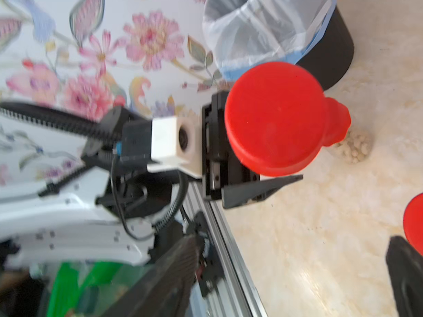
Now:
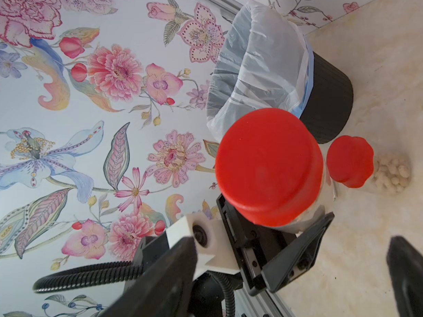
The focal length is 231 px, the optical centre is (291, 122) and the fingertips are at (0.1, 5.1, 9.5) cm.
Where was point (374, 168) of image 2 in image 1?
[344, 137]
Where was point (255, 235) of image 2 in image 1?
[227, 156]
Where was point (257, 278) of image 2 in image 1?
[216, 191]
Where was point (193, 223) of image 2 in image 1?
[180, 127]
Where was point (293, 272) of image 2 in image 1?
[247, 201]
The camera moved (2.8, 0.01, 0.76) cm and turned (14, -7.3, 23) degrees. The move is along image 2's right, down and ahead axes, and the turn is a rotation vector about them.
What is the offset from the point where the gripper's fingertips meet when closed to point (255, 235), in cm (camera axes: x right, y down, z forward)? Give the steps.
In image 1: (227, 156)
Lens distortion: small
Without the rotation = (227, 156) rotated by (-14, 7.3, -23) degrees = (284, 232)
Parallax in x = 284 − 255 = 29 px
Pixels from centre = 284 − 291 = -7 px
Depth = (focal length × move right − pixels from centre × move ahead) / parallax = (231 × 2.8 − (-7) × 0.76) / 29 = (646.8 − (-5.32)) / 29 = 652.12 / 29 = 22.5 cm
Right of the camera ≈ -3.5 cm
Down from the camera ≈ 10.3 cm
Offset = (right, down, depth) − fingertips = (-3.5, 10.3, 22.5) − (0.1, 5.1, 9.5) = (-3.6, 5.2, 13.0) cm
Would closing now pinch that exact spot? no
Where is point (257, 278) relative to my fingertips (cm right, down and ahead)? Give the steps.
In image 1: (216, 191)
Lens distortion: small
Without the rotation = (216, 191) rotated by (-14, 7.3, -23) degrees = (287, 276)
Parallax in x = 287 − 257 = 30 px
Pixels from centre = 287 − 291 = -4 px
Depth = (focal length × move right − pixels from centre × move ahead) / parallax = (231 × 2.8 − (-4) × 0.76) / 30 = (646.8 − (-3.04)) / 30 = 649.84 / 30 = 21.7 cm
Right of the camera ≈ -3.1 cm
Down from the camera ≈ 13.7 cm
Offset = (right, down, depth) − fingertips = (-3.1, 13.7, 21.7) − (0.1, 5.1, 9.5) = (-3.2, 8.6, 12.2) cm
Would closing now pinch that exact spot? no
